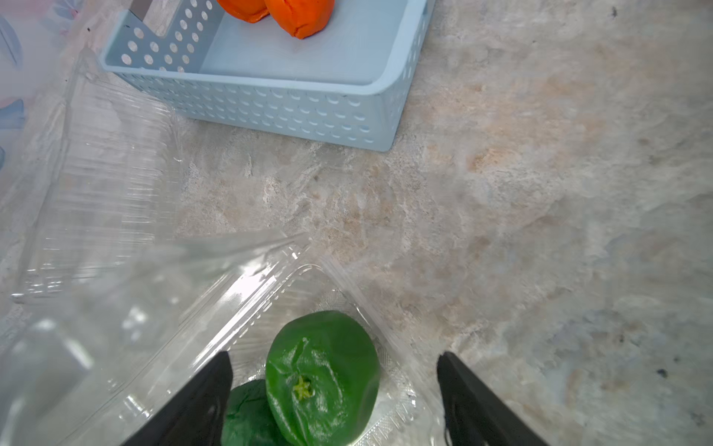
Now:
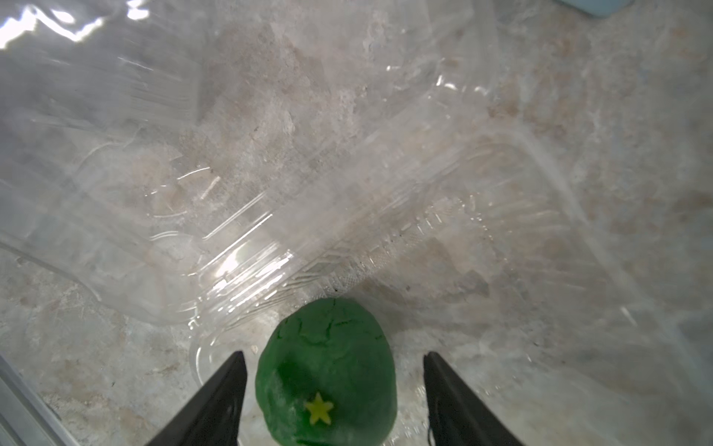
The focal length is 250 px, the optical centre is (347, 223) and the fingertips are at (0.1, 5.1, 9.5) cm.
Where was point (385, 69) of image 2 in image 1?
[278, 211]
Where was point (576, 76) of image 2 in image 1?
[386, 185]
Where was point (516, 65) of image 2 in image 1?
[351, 188]
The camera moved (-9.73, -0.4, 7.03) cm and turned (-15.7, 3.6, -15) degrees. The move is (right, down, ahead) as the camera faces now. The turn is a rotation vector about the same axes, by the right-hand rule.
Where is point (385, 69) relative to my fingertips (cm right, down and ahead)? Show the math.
In image 1: (278, 211)
Lens distortion: small
Corrected for the turn = (278, 211) rotated by (15.7, -3.6, 15) degrees = (271, 118)
Parallax in x = 271 - 385 = -114 px
Pixels from centre = 271 - 347 = -76 px
Depth = (focal length * move right - pixels from centre * move ahead) / parallax = (250 * (-9.73) - (-76) * 7.03) / (-114) = (-2432.5 - (-534.28)) / (-114) = -1898.22 / (-114) = 16.7 cm
Right of the camera ≈ 2.6 cm
Down from the camera ≈ -9.6 cm
From the fingertips = (right, down, depth) - fingertips = (2.6, -9.6, 16.7) - (0.1, 5.1, 9.5) = (2.5, -14.7, 7.2) cm
Between the fingers? no
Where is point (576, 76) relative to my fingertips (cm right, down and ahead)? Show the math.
In image 1: (386, 185)
Lens distortion: small
Corrected for the turn = (386, 185) rotated by (15.7, -3.6, 15) degrees = (391, 122)
Parallax in x = 391 - 576 = -185 px
Pixels from centre = 391 - 347 = 44 px
Depth = (focal length * move right - pixels from centre * move ahead) / parallax = (250 * (-9.73) - 44 * 7.03) / (-185) = (-2432.5 - 309.32) / (-185) = -2741.82 / (-185) = 14.8 cm
Right of the camera ≈ 13.6 cm
Down from the camera ≈ -8.1 cm
From the fingertips = (right, down, depth) - fingertips = (13.6, -8.1, 14.8) - (0.1, 5.1, 9.5) = (13.5, -13.2, 5.3) cm
Between the fingers? no
